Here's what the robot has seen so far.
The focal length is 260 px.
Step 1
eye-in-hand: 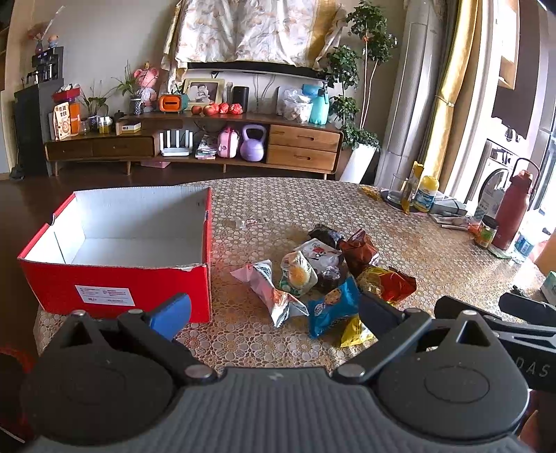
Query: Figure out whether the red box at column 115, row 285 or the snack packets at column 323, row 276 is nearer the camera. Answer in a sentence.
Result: In the comparison between the snack packets at column 323, row 276 and the red box at column 115, row 285, the closer to the camera is the red box.
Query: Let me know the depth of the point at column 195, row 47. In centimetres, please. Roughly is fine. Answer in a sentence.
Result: The distance from the camera to the point at column 195, row 47 is 153cm.
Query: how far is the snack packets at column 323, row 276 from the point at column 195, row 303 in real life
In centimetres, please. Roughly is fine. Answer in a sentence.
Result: The distance separating the point at column 195, row 303 and the snack packets at column 323, row 276 is roughly 20cm.
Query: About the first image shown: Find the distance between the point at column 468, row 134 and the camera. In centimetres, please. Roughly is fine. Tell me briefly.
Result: The depth of the point at column 468, row 134 is 139cm.
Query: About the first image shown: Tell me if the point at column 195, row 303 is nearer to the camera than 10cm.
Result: Nope
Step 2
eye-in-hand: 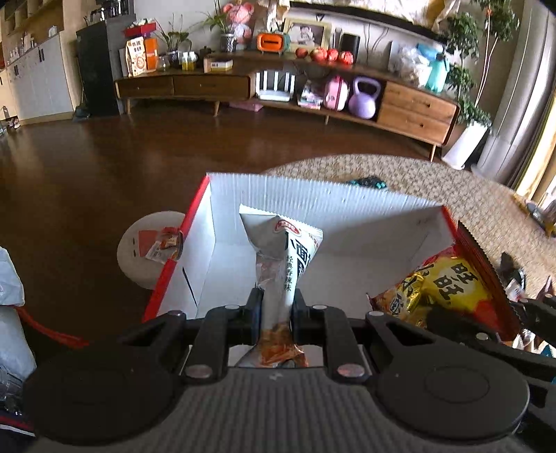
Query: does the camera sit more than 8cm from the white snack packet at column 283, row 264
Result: Yep
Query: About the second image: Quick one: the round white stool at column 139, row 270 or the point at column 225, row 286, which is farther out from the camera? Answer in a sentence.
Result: Of the point at column 225, row 286 and the round white stool at column 139, row 270, the one sitting further away is the round white stool at column 139, row 270.
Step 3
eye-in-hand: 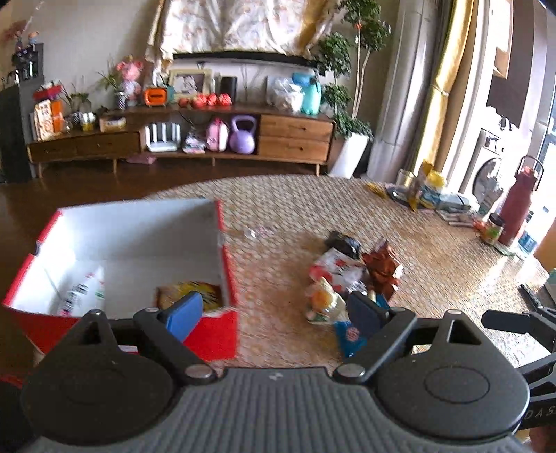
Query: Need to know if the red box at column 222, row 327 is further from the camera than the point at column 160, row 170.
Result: Nope
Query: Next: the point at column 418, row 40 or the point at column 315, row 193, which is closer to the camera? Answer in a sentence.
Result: Comparing the point at column 418, row 40 and the point at column 315, row 193, the smaller distance from the camera belongs to the point at column 315, row 193.
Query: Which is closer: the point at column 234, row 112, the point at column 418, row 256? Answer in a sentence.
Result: Between the point at column 234, row 112 and the point at column 418, row 256, the one that comes first in depth is the point at column 418, row 256.
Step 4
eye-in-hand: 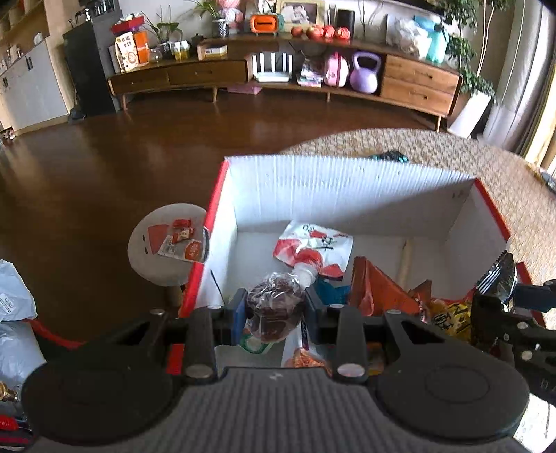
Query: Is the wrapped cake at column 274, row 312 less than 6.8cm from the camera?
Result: Nope
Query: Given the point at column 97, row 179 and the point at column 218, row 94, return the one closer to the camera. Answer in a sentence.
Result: The point at column 97, row 179 and the point at column 218, row 94 differ in depth, and the closer of them is the point at column 97, row 179.
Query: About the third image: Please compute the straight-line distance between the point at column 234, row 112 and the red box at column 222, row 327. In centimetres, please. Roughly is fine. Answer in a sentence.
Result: The vector from the point at column 234, row 112 to the red box at column 222, row 327 has a length of 164cm.
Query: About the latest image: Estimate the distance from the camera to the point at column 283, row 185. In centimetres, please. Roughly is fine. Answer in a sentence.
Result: The camera sees the point at column 283, row 185 at a depth of 26cm.
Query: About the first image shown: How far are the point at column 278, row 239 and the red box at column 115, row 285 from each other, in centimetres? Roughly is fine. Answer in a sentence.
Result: The point at column 278, row 239 and the red box at column 115, row 285 sit about 33cm from each other.
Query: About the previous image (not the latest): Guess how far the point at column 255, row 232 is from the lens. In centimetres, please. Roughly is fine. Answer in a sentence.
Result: Measured from the camera, the point at column 255, row 232 is 51cm away.
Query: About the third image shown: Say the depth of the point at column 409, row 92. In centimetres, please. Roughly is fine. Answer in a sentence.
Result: The z-distance from the camera to the point at column 409, row 92 is 147cm.
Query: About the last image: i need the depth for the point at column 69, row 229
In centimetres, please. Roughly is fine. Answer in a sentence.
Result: The point at column 69, row 229 lies at roughly 103cm from the camera.
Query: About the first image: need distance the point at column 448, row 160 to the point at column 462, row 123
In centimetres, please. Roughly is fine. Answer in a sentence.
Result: A string stretched from the point at column 448, row 160 to the point at column 462, row 123 would measure 31cm.
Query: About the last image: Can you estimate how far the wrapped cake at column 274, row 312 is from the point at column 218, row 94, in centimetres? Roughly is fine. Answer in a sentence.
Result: In the real scene, the point at column 218, row 94 and the wrapped cake at column 274, row 312 are separated by 201cm, point to point.
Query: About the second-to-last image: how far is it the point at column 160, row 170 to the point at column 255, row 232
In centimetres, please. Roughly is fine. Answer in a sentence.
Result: The real-world distance between the point at column 160, row 170 and the point at column 255, row 232 is approximately 161cm.
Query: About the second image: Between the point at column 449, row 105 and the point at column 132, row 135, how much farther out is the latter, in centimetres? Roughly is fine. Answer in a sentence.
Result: The range offset of the point at column 132, row 135 beyond the point at column 449, row 105 is 37cm.
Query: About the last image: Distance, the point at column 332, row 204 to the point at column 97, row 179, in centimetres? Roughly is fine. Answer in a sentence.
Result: The estimated distance from the point at column 97, row 179 to the point at column 332, row 204 is 149cm.
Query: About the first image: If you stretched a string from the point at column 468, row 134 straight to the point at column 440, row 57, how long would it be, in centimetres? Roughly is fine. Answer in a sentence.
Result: The Euclidean distance from the point at column 468, row 134 to the point at column 440, row 57 measures 61cm.
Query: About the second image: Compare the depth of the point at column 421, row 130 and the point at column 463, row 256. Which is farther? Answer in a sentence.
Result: Of the point at column 421, row 130 and the point at column 463, row 256, the more remote from the camera is the point at column 421, row 130.
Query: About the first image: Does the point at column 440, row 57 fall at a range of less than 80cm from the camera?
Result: Nope
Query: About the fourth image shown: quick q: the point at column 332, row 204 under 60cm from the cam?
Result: Yep
